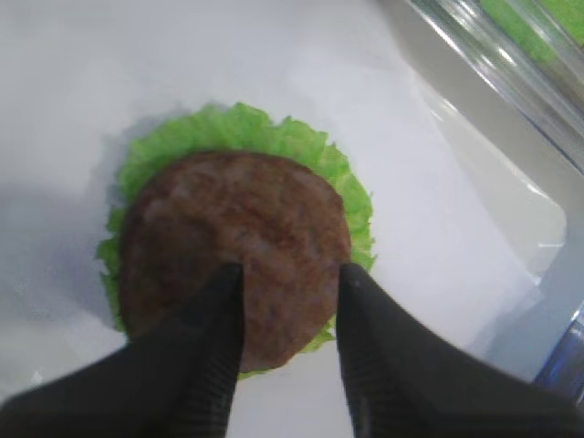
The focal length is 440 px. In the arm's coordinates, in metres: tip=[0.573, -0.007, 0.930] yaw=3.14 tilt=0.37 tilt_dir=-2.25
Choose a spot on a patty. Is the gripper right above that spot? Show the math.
Patty: at (232, 242)
Going straight down, the gripper lands at: (263, 260)
Error right in the picture ≈ -0.012 m
Error up in the picture ≈ 0.008 m
Picture right, in the arm's axes = (cos(yaw), sin(yaw)) = (cos(3.14), sin(3.14)) = (-1.000, 0.002)
Picture up, in the arm's axes = (-sin(yaw), cos(yaw)) = (-0.002, -1.000)
Move = error right × picture right + error up × picture up = -0.012 × (-1.000, 0.002) + 0.008 × (-0.002, -1.000) = (0.012, -0.008) m
Goal = tip + move = (0.573, -0.007) + (0.012, -0.008) = (0.585, -0.015) m
Length of the move = √(0.012² + (-0.008)²) = 0.014 m
Lined up (within 0.02 m)? 0.014 < 0.02, so yes
